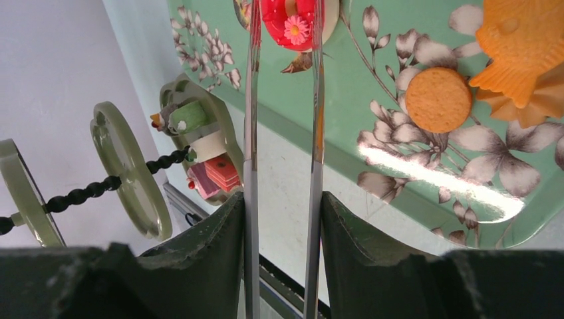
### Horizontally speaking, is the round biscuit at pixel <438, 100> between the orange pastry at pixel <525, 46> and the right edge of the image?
no

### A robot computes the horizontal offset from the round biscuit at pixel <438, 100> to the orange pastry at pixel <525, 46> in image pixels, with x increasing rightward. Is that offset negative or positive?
positive

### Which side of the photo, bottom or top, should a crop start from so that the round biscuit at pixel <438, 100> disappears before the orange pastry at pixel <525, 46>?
bottom

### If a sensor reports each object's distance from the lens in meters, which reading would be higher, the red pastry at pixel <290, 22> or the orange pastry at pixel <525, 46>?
the red pastry

